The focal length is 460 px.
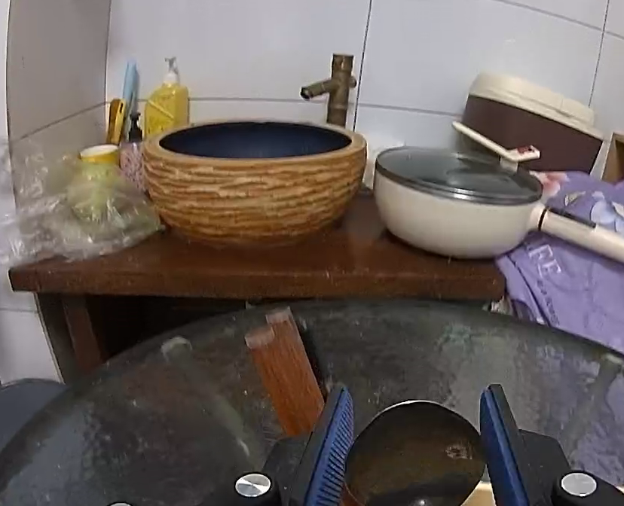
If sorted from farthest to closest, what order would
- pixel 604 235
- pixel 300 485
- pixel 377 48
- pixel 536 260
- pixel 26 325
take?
pixel 377 48 → pixel 26 325 → pixel 536 260 → pixel 604 235 → pixel 300 485

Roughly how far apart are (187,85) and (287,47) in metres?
0.236

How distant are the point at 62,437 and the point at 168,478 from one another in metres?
0.119

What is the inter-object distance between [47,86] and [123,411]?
61.7 centimetres

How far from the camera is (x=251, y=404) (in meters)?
0.416

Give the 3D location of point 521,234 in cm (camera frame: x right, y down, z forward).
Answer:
(32.4, -3.2, 66.8)

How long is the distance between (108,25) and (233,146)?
44.6 cm

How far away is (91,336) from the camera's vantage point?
2.305 ft

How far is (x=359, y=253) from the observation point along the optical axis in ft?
2.325

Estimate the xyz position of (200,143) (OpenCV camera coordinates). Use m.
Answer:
(-0.223, -0.211, 0.871)

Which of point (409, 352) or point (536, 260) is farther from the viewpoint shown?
point (536, 260)

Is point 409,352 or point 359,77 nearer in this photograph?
point 409,352

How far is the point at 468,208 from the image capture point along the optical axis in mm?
629

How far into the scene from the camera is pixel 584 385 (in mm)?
427

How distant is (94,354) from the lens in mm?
717

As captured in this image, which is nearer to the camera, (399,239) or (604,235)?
(604,235)

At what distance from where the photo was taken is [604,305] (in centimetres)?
59.9

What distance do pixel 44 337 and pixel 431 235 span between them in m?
0.715

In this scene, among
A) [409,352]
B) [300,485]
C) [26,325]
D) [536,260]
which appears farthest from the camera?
[26,325]

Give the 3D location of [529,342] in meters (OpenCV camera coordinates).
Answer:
(0.259, 0.109, 0.504)

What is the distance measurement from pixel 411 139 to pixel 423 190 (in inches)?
17.06

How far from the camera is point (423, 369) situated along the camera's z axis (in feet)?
1.524

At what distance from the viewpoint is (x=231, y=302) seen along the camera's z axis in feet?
2.192
